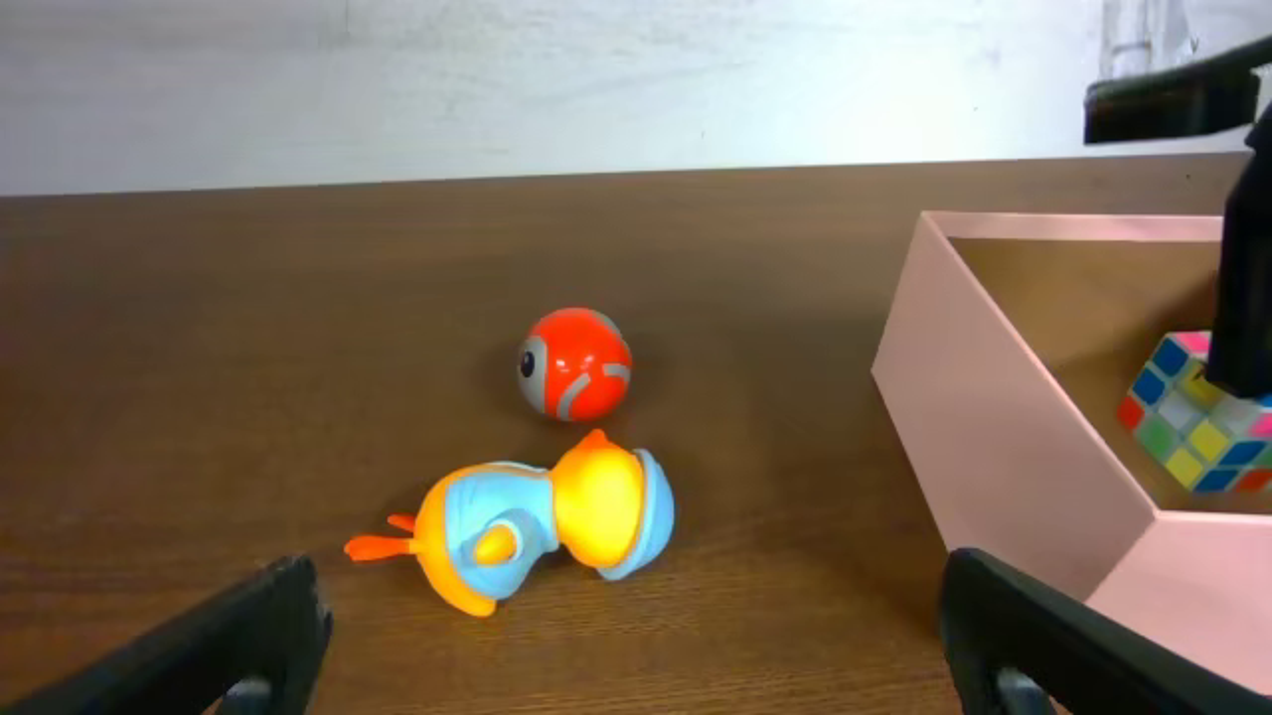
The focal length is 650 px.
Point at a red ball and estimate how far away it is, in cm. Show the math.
Location: (577, 356)
Opposite edges: (575, 308), (575, 420)
Span in the image = 420 - 308 = 112 px
Real span ≈ 5.5 cm
Distance from the camera = focal length × real span / span in the image = 650 × 5.5 / 112 = 31.9 cm
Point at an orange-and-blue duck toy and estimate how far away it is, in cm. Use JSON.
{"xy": [505, 509], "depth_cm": 23.7}
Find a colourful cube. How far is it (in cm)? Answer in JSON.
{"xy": [1203, 429], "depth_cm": 29.8}
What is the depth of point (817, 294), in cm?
44.4
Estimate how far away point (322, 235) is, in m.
0.514
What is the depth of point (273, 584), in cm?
8.3
